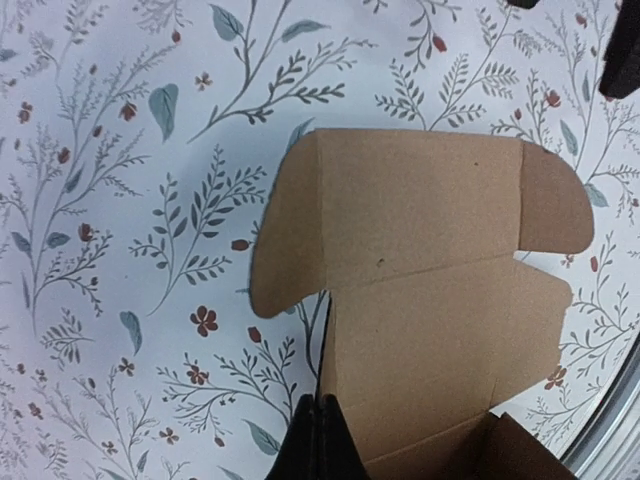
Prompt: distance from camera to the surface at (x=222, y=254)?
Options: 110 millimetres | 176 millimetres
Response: 176 millimetres

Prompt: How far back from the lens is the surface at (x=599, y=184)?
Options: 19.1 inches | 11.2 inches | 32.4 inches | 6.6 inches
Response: 6.6 inches

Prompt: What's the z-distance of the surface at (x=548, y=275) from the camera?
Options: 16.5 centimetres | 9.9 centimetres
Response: 16.5 centimetres

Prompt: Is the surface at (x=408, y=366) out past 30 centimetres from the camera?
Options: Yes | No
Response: No

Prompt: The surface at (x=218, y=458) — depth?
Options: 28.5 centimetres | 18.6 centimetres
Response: 18.6 centimetres

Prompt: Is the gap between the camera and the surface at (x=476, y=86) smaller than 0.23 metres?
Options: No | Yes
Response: Yes

